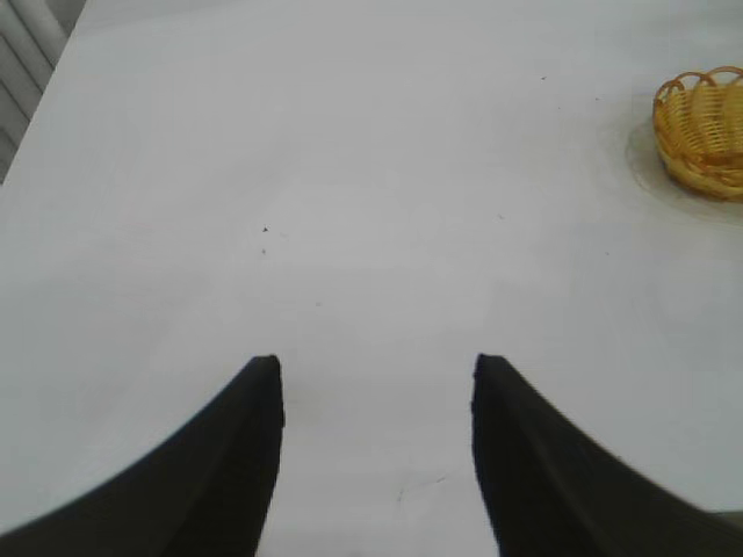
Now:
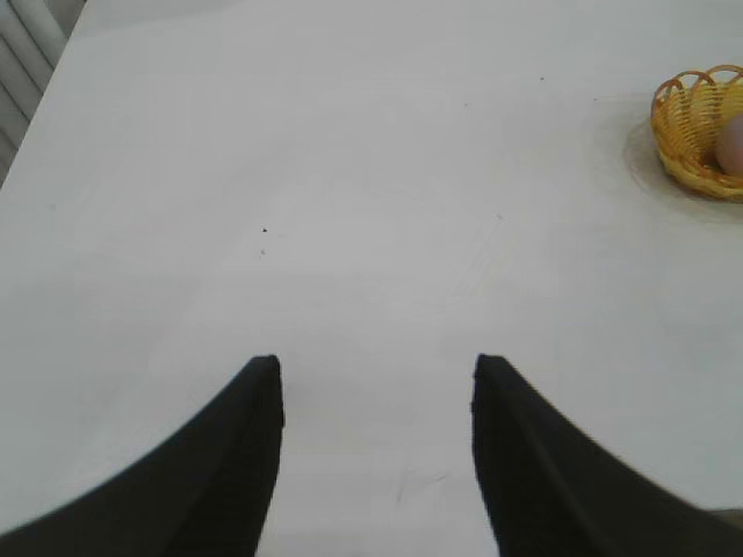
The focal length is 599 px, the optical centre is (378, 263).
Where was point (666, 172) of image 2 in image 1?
[668, 171]
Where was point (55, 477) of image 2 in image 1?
[53, 475]
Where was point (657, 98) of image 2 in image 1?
[659, 98]
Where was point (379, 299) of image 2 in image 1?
[379, 298]
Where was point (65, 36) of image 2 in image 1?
[66, 35]
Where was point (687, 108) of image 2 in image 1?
[688, 109]
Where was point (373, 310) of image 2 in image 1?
[373, 309]
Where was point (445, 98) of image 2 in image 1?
[446, 97]
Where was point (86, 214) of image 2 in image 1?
[86, 212]
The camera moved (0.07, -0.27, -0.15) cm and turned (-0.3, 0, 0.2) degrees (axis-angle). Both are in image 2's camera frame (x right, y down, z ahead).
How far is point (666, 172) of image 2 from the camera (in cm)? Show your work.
Match in image 1: (668, 171)
Lens distortion: small
With the camera's turn undone = (668, 171) rotated by (0.3, 0, -0.2) degrees = (668, 167)
Parallax in y = 167 - 172 = -5 px, too small to triangulate
Depth ≈ 46.3 cm
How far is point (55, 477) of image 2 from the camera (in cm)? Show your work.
Match in image 1: (53, 475)
Lens distortion: small
With the camera's turn undone = (53, 475) rotated by (0.3, 0, -0.2) degrees = (54, 473)
Parallax in y = 473 - 477 = -4 px, too small to triangulate
Depth ≈ 32.4 cm
